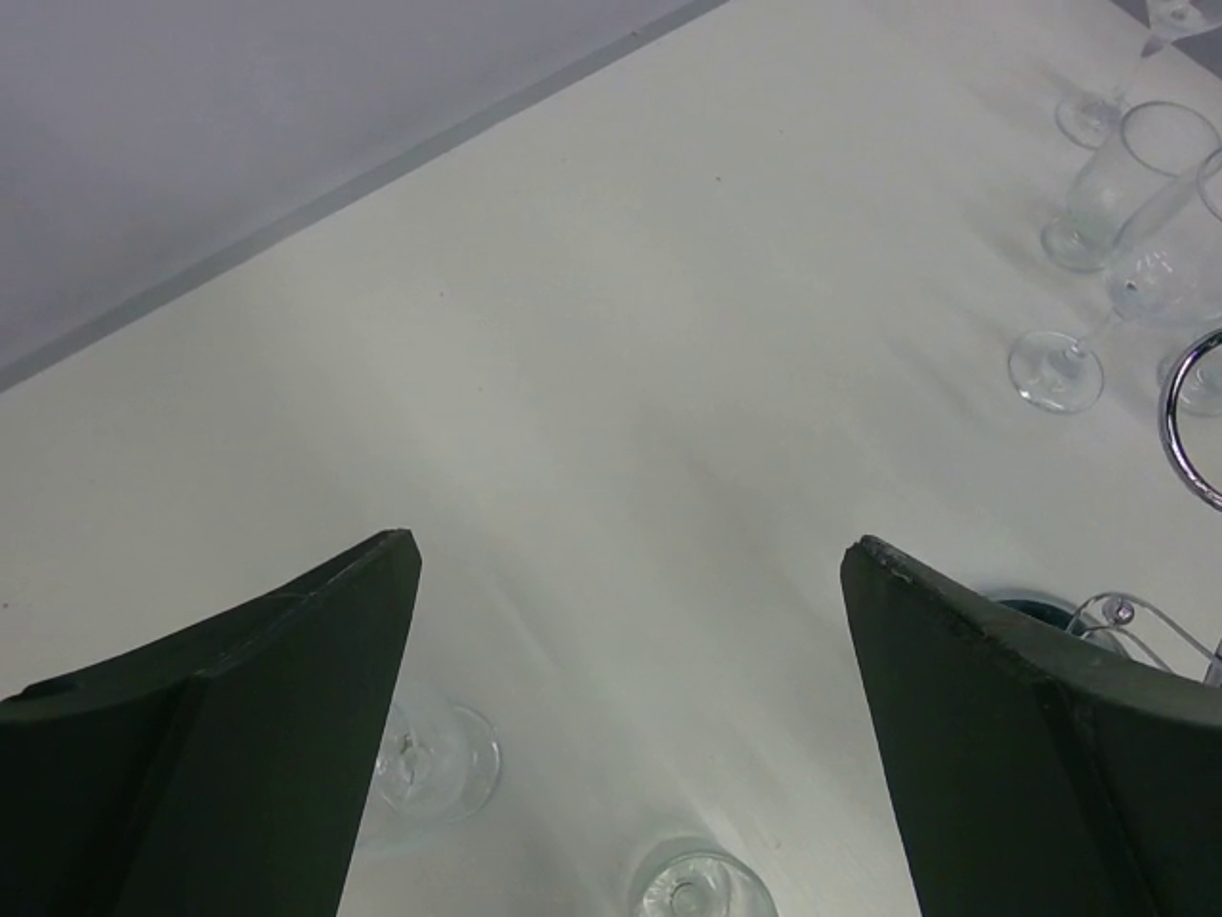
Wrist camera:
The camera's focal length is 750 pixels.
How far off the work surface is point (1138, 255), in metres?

0.103 m

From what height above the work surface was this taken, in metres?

0.498 m

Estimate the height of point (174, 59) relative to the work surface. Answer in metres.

0.143 m

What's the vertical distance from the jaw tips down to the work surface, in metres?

0.352 m

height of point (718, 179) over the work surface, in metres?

0.000 m

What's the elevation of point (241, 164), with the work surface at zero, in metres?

0.051 m

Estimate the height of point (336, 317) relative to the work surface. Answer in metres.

0.000 m

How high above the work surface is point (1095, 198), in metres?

0.048 m

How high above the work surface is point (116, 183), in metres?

0.083 m

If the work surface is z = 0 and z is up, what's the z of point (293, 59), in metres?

0.108 m

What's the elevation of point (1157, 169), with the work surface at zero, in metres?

0.104 m

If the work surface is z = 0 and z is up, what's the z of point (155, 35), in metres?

0.162 m

